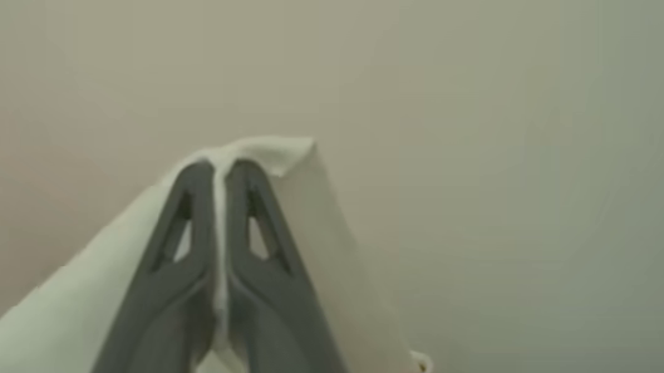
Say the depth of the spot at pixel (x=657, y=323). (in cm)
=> It's about 38.3 centimetres away.
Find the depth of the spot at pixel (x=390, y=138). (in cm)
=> The camera is 34.4 centimetres from the spot at pixel (x=390, y=138).
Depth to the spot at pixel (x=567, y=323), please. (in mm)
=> Its depth is about 387 millimetres.
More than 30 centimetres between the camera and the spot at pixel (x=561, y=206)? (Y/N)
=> Y.
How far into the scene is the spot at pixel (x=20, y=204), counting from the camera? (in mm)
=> That's 373 millimetres.
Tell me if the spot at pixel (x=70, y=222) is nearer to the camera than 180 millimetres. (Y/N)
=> N.
